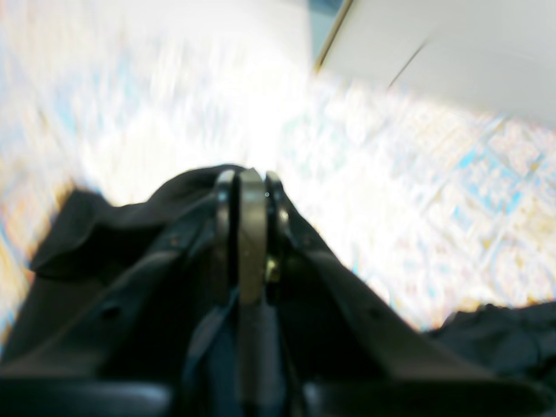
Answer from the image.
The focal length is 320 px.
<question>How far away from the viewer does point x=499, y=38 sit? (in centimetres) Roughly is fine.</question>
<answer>41 centimeters</answer>
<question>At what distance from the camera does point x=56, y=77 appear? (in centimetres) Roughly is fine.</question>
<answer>33 centimeters</answer>
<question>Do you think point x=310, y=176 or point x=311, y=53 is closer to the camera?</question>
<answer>Point x=310, y=176</answer>
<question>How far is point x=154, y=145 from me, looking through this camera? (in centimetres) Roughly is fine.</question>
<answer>32 centimeters</answer>
